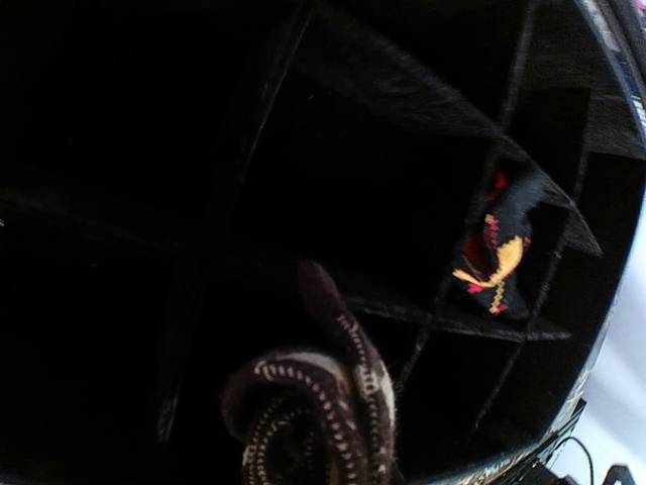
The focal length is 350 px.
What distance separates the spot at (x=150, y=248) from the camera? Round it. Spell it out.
Three inches.
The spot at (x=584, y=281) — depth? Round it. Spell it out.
Eight inches.
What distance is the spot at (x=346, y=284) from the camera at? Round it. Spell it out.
Five inches.
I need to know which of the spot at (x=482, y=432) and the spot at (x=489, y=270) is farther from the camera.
The spot at (x=482, y=432).
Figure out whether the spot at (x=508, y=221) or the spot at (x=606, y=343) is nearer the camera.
The spot at (x=508, y=221).
